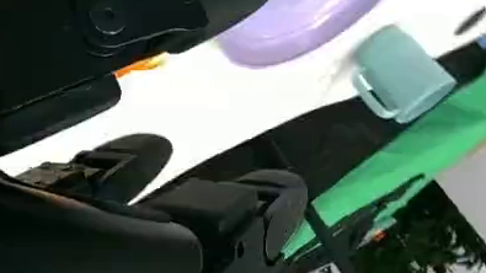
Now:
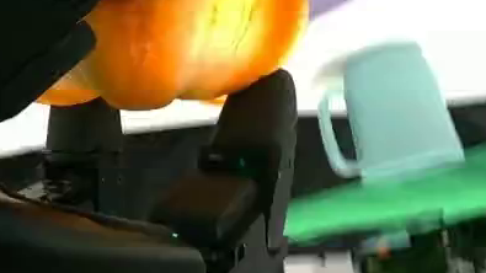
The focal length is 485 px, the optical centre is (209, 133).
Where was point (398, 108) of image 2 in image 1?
[404, 67]
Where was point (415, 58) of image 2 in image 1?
[398, 35]
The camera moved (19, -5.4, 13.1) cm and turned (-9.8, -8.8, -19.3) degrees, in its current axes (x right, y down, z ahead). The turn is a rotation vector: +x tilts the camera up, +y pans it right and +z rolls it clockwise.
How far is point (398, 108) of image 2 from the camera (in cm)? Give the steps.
Same point in image 1: (404, 67)
Lens distortion: small
Without the rotation = (404, 67) rotated by (9.8, 8.8, 19.3) degrees = (530, 63)
Disparity in x = 530 - 398 = 132 px
Pixels from centre = 530 - 209 = 321 px
Depth = (focal length * move right - pixels from centre * move ahead) / disparity = (485 * 19 - 321 * 13.1) / 132 = (9215 - 4205.1) / 132 = 5009.9 / 132 = 38.0 cm
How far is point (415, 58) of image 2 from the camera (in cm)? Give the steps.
Same point in image 1: (398, 35)
Lens distortion: small
Without the rotation = (398, 35) rotated by (9.8, 8.8, 19.3) degrees = (539, 26)
Disparity in x = 539 - 415 = 124 px
Pixels from centre = 539 - 209 = 330 px
Depth = (focal length * move right - pixels from centre * move ahead) / disparity = (485 * 19 - 330 * 13.1) / 124 = (9215 - 4323) / 124 = 4892 / 124 = 39.5 cm
